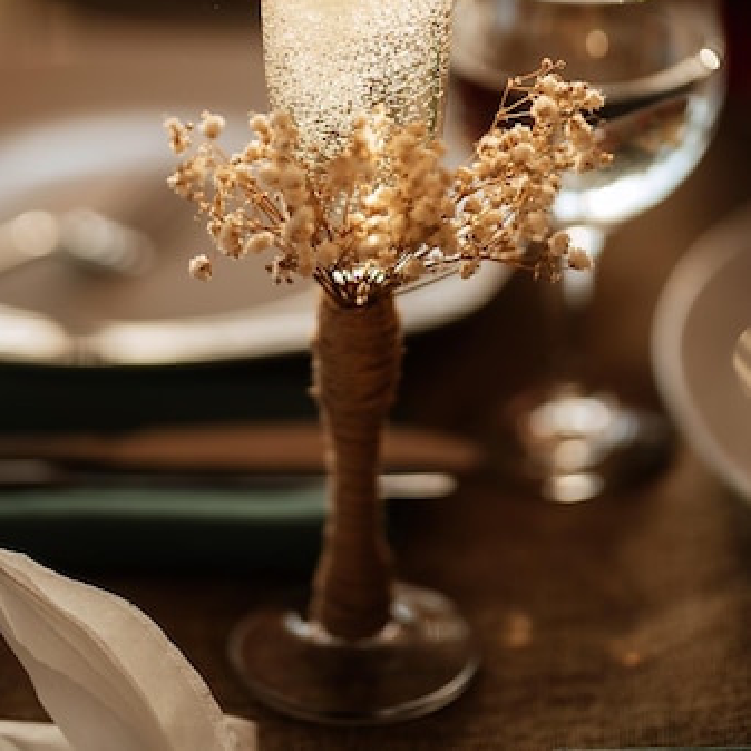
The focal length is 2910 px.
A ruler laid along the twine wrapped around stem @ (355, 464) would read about 7.2 centimeters.
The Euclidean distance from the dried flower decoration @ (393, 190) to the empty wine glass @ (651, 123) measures 13.4 centimeters.
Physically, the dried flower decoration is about 8.7 centimeters in length.
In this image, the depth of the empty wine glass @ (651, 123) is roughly 69.8 centimeters.
